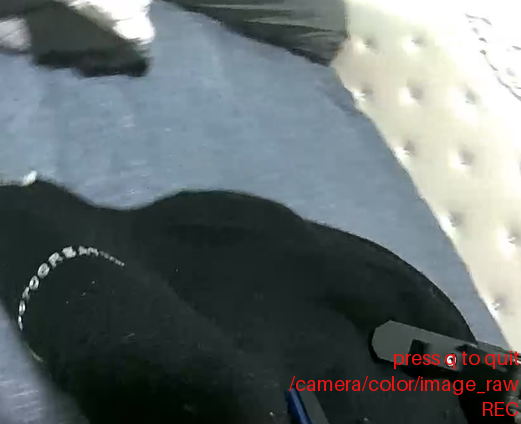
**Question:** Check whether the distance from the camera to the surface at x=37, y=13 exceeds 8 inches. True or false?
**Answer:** true

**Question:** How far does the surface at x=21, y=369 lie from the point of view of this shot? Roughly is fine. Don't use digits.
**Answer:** seven inches

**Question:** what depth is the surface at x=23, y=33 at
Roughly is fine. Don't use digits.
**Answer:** fourteen inches

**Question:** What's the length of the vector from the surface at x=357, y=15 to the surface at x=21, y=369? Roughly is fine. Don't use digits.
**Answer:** forty-two inches

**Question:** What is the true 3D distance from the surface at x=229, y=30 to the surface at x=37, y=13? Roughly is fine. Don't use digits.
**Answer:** twenty inches

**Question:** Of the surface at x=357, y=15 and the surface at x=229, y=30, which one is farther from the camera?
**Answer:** the surface at x=357, y=15

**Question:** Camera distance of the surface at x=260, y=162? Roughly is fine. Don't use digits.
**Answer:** twenty-one inches

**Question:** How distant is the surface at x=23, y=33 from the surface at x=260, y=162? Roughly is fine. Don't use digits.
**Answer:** thirteen inches

